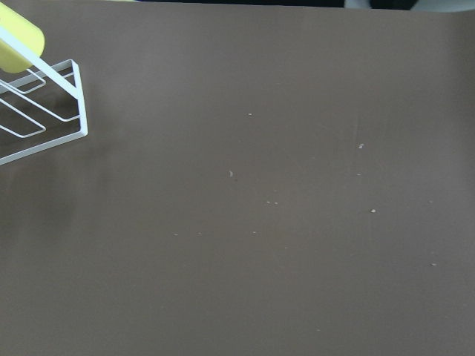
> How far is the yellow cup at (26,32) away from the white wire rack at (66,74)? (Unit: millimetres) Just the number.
104
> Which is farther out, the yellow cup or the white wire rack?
white wire rack
